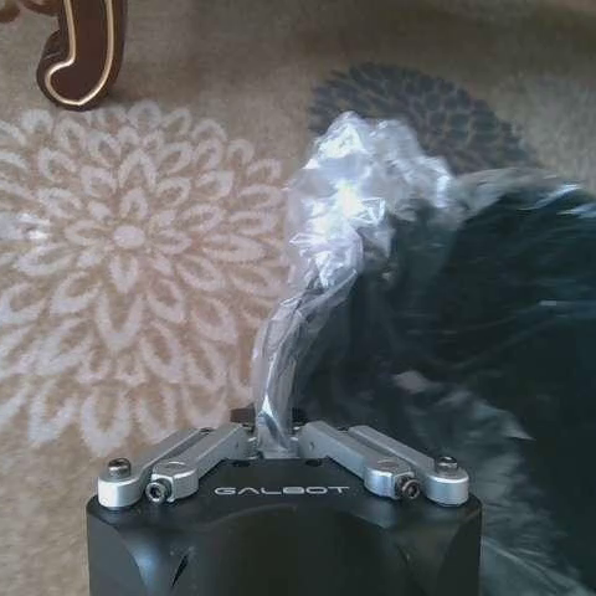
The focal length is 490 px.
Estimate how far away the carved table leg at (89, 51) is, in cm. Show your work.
Real span: about 8.7 cm
Edge pixels: (48, 38), (120, 62)
Apparent span = sqrt((120 - 48)^2 + (62 - 38)^2) = 76 px
Depth = focal length * real span / apparent span = 490 * 8.7 / 76 = 56.1 cm
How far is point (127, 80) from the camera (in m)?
0.638
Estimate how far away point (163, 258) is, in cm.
49.7
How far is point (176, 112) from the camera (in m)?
0.625
